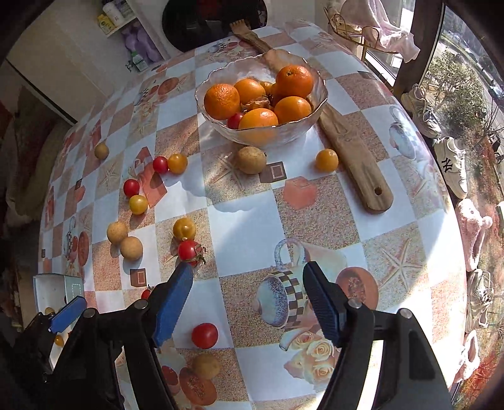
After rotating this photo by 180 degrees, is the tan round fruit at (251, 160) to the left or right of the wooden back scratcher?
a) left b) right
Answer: b
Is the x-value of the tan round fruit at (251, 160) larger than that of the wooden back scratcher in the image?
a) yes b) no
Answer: b
